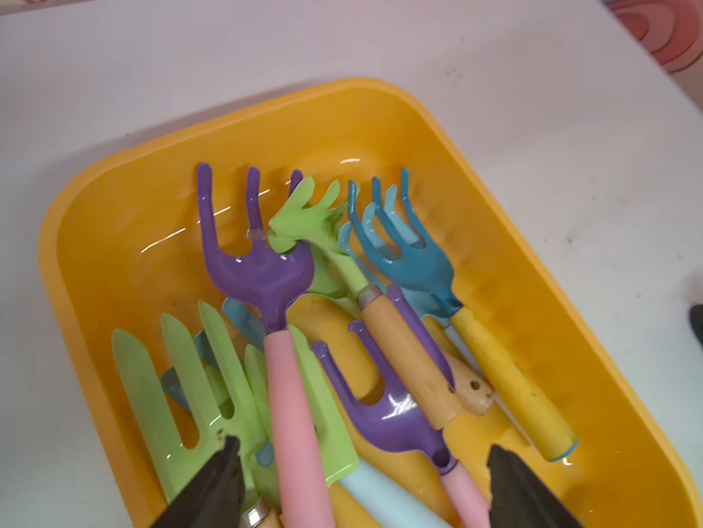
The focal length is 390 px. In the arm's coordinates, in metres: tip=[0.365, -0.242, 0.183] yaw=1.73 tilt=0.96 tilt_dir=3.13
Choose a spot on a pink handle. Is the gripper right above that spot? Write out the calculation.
Pink handle: pixel (303, 489)
Where the gripper would land: (304, 469)
Offset right in the image ≈ 0.000 m
Offset up in the image ≈ -0.008 m
Image right, in the arm's axes = (cos(yaw), sin(yaw)) = (cos(1.73), sin(1.73)) = (-0.159, 0.987)
Image up, in the arm's axes = (-sin(yaw), cos(yaw)) = (-0.987, -0.159)
Move = offset right × image right + offset up × image up = 0.000 × (-0.159, 0.987) + (-0.008) × (-0.987, -0.159) = (0.008, 0.001) m
Goal = tip + move = (0.365, -0.242) + (0.008, 0.001) = (0.373, -0.241) m
Distance to move = √(0.008² + 0.001²) = 0.008 m
Lined up (within 0.02 m)? 0.008 < 0.02, so yes
